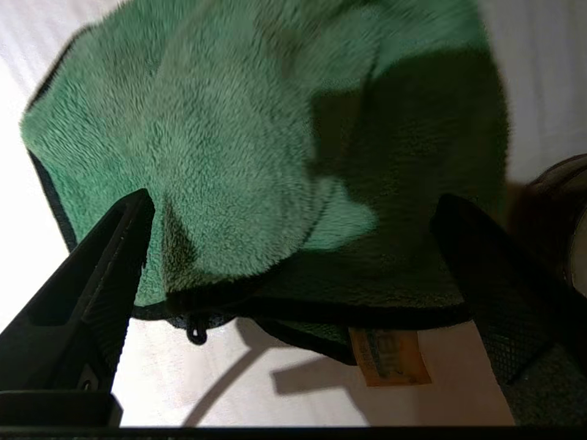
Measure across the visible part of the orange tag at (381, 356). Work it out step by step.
Physical span ≈ 2.9 cm
Edges: (355, 358), (421, 355)
Span in pixels = √((421 − 355)² + (358 − 355)²) = 66 px
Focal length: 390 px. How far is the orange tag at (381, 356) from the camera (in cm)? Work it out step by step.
Distance = focal length × physical span ÷ span in pixels = 390 × 2.9 ÷ 66 = 17.1 cm
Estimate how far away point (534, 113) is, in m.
0.168
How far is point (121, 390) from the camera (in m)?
0.193
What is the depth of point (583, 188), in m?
0.136
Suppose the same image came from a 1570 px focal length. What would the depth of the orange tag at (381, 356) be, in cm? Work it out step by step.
Distance = focal length × physical span ÷ span in pixels = 1570 × 2.9 ÷ 66 = 69.0 cm
